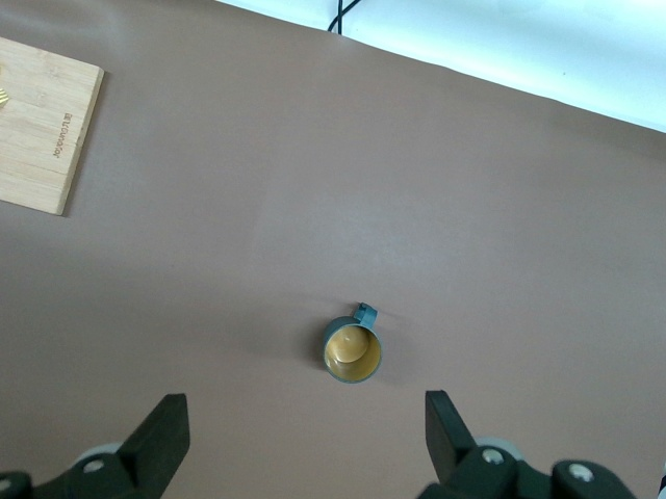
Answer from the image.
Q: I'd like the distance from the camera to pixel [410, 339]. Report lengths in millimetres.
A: Approximately 653mm.
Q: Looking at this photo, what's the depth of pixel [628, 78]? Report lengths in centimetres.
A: Approximately 64.6cm.
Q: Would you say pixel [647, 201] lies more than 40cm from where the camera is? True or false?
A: True.
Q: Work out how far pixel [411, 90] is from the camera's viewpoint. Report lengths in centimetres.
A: Approximately 65.6cm.
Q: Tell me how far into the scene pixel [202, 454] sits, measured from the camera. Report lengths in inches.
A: Approximately 24.9in.
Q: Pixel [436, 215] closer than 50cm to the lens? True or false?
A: False.
